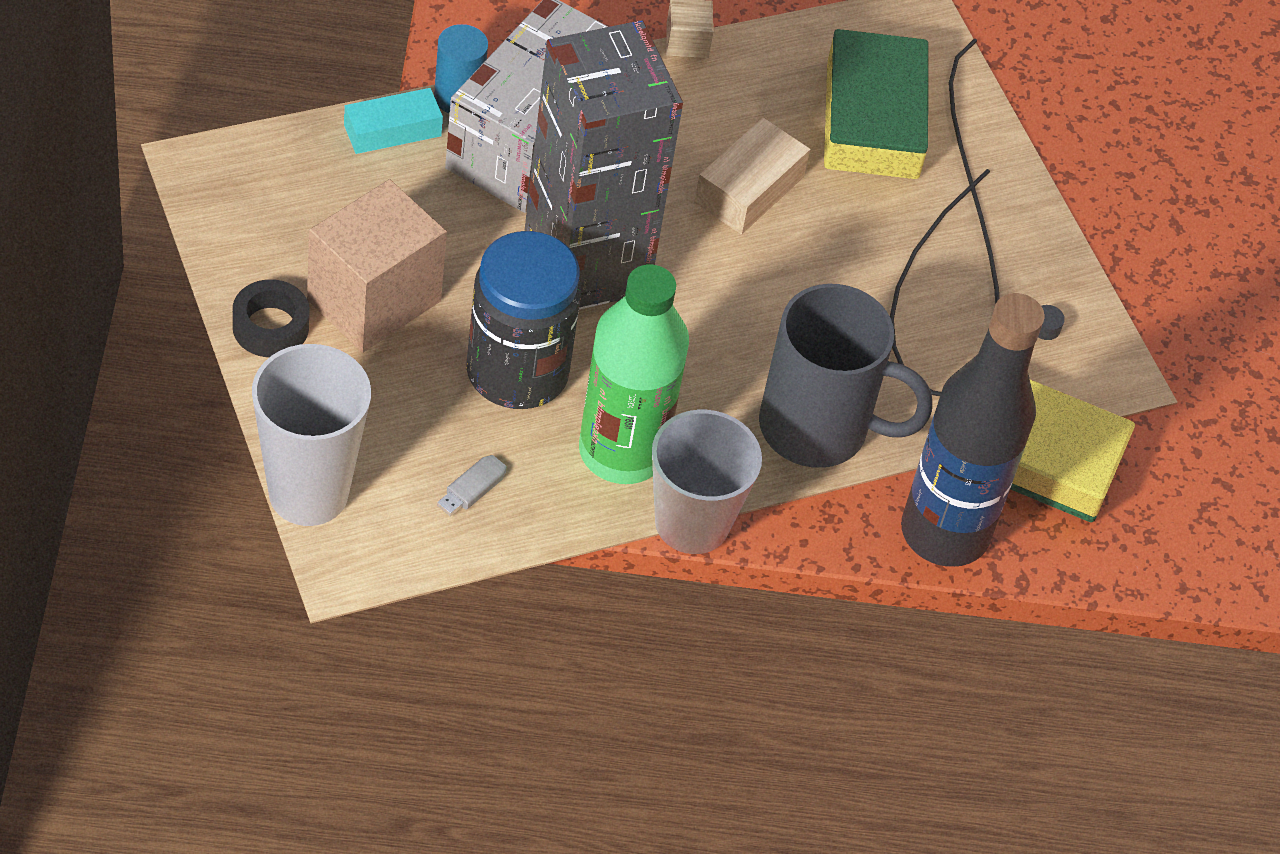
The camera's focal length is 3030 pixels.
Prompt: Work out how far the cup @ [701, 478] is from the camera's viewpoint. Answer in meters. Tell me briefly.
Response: Its depth is about 1.96 meters.

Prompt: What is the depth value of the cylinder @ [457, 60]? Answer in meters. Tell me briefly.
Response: It's roughly 2.09 meters from the lens.

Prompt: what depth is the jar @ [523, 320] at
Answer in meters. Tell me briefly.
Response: Roughly 1.92 meters from the viewpoint.

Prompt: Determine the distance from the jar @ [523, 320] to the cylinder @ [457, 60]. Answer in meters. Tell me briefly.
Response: Estimated: 0.26 meters.

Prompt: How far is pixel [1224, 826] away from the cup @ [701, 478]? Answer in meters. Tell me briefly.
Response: I get 0.95 meters.

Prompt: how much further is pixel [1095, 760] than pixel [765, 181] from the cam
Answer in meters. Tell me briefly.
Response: It's 0.64 meters farther away.

